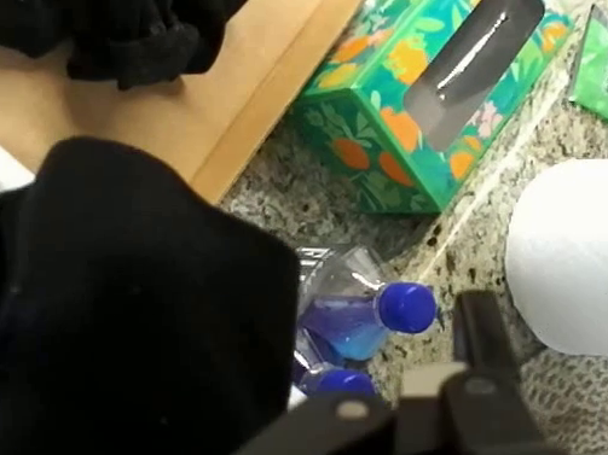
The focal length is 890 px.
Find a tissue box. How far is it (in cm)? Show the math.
Location: (417, 88)
Edges: (361, 7), (510, 114)
Size in pixels = √((510 - 361)² + (114 - 7)²) = 183 px
Physical size ≈ 14.0 cm
Distance = focal length × physical size / size in pixels = 890 × 14.0 / 183 = 68.1 cm
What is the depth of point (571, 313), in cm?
64.0
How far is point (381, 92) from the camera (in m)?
0.605
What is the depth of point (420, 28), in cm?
62.8
